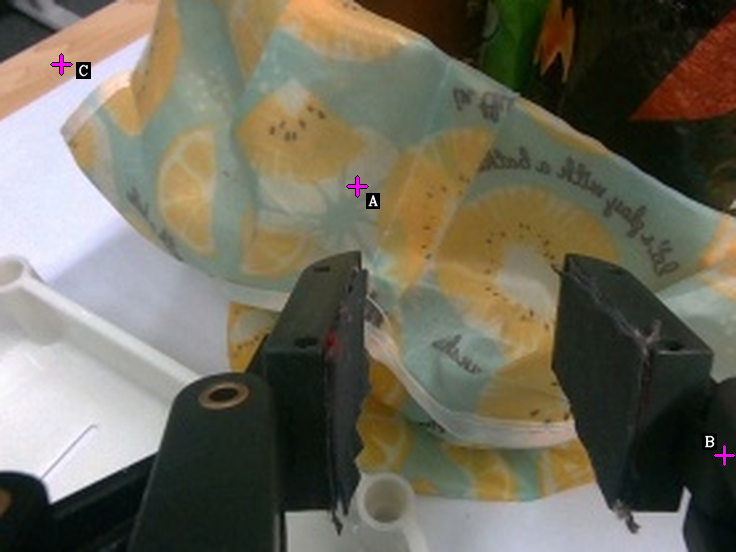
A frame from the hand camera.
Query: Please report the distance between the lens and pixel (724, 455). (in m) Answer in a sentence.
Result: It's 0.063 m away.
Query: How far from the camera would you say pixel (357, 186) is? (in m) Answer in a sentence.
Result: Pixel (357, 186) sits about 0.139 m away.
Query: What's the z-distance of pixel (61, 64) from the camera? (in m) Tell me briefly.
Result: Roughly 0.402 m.
